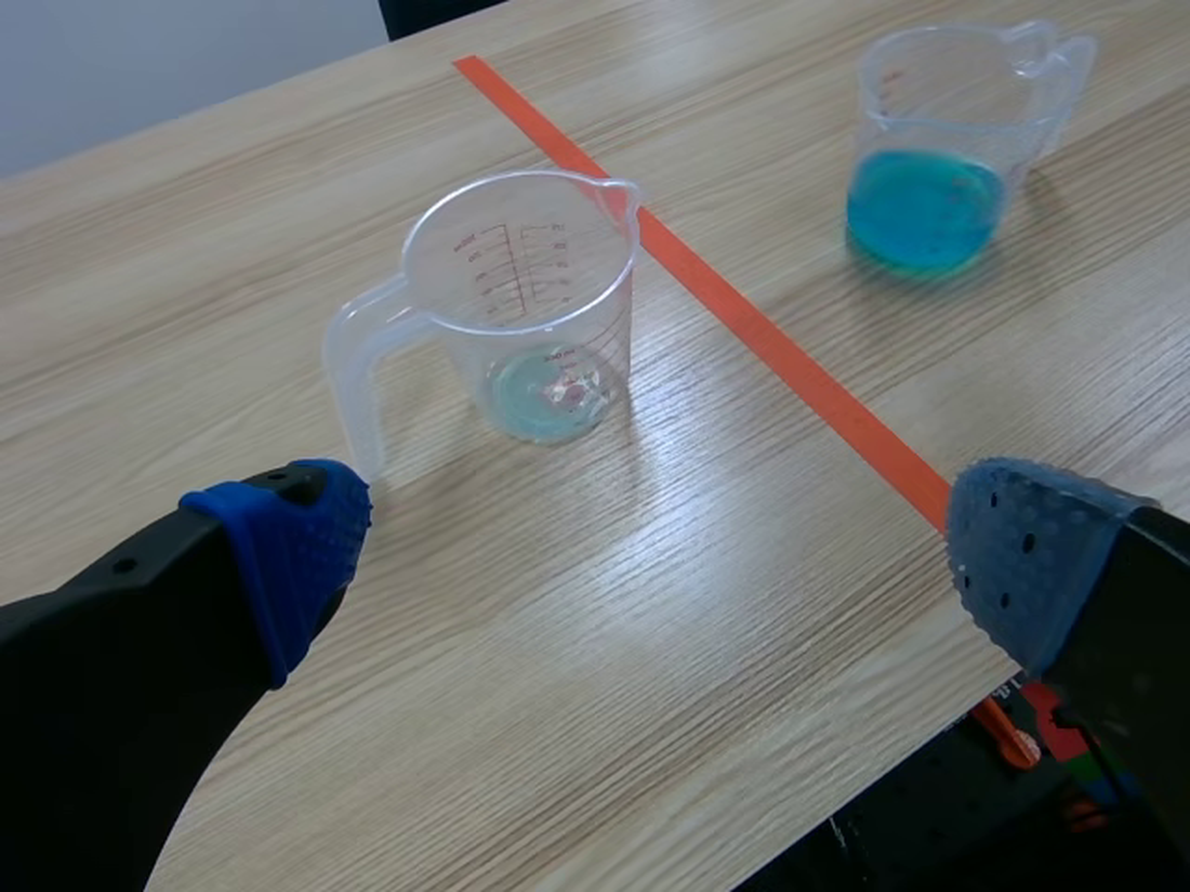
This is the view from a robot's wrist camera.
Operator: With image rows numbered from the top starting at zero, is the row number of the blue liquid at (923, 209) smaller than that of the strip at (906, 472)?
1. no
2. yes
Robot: 2
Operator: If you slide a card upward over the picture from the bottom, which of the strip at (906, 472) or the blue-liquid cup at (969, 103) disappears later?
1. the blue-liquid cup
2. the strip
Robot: 1
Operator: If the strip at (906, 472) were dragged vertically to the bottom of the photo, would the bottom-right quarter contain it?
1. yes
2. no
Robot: 1
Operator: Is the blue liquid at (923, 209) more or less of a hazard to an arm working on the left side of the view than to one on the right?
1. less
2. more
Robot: 1
